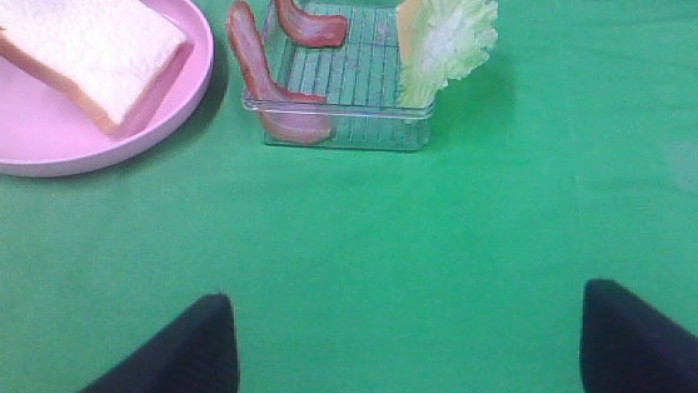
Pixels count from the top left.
- How far ahead of the fingertips, along the gripper's axis, is the bread slice seen at x=81, y=34?
- ~36.3 centimetres
- Am I, at my fingertips, closer than 90 centimetres to the bacon strip seen at x=309, y=30? (Y/N)
- Y
- Along the approach direction, how far is the plate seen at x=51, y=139 past the fingertips?
- ~32.8 centimetres
- With respect to the gripper, is the bread slice seen at x=81, y=34 located on the left or on the right?
- left
- Which direction and how far sideways to align the fingertips with the plate?
- 23.9 centimetres left
